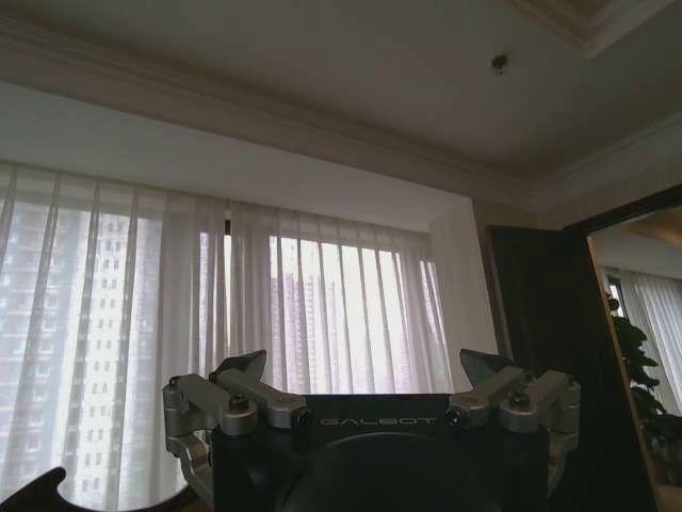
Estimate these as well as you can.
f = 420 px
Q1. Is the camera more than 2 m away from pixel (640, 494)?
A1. Yes

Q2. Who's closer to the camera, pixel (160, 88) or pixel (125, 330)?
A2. Pixel (160, 88)

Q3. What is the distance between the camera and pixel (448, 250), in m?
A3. 2.83 m

